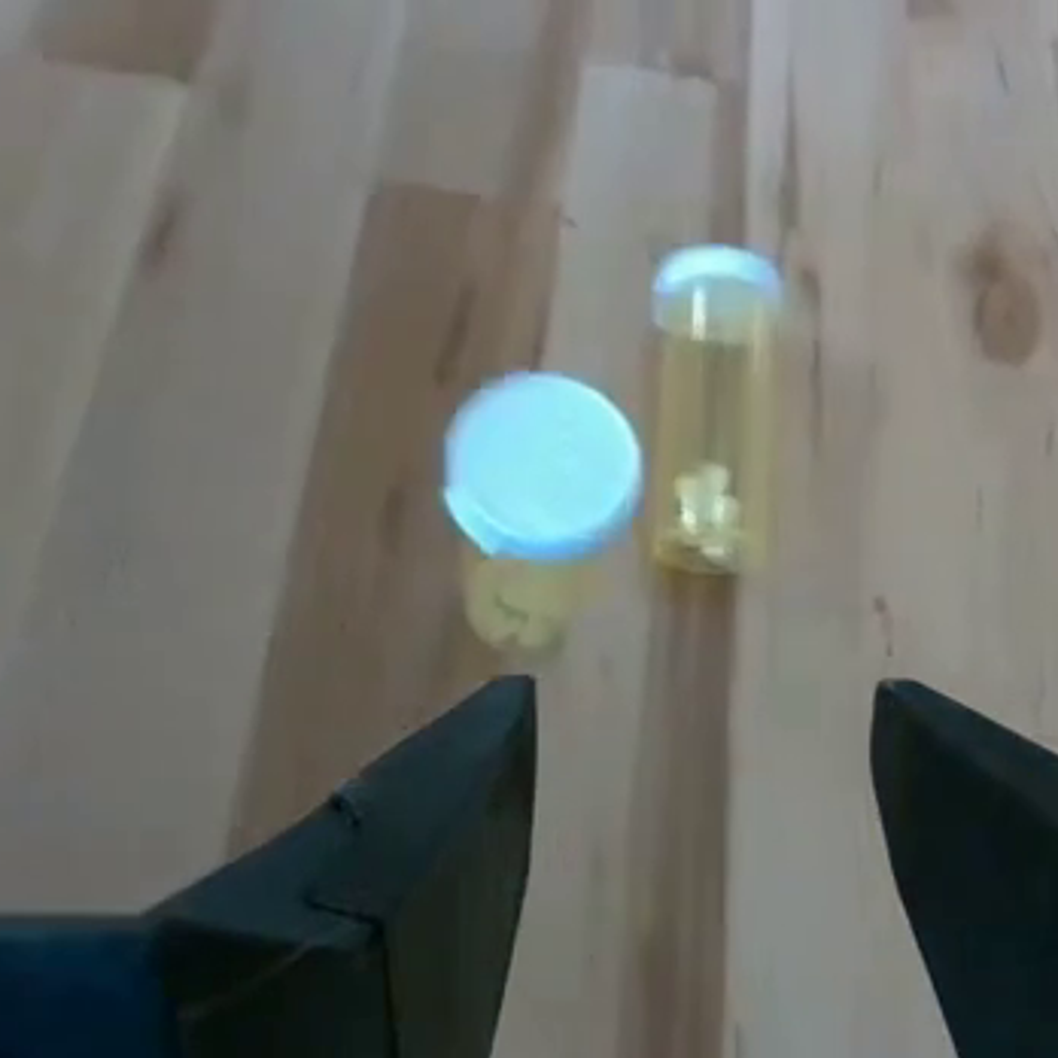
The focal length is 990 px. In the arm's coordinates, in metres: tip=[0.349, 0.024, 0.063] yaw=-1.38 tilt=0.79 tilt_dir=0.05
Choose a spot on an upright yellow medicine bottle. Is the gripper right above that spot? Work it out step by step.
Upright yellow medicine bottle: pixel (539, 484)
Going straight down, the gripper lands at: (633, 834)
Gap right in the image ≈ -0.021 m
Gap up in the image ≈ 0.036 m
Image right, in the arm's axes = (cos(yaw), sin(yaw)) = (cos(-1.38), sin(-1.38)) = (0.190, -0.982)
Image up, in the arm's axes = (-sin(yaw), cos(yaw)) = (0.982, 0.190)
Move = gap right × image right + gap up × image up = -0.021 × (0.190, -0.982) + 0.036 × (0.982, 0.190) = (0.031, 0.027) m
Target = tip + move = (0.349, 0.024) + (0.031, 0.027) = (0.380, 0.051) m
Distance to move = √(0.031² + 0.027²) = 0.041 m
Lined up (within 0.02 m)? 0.041 ≥ 0.02, so no
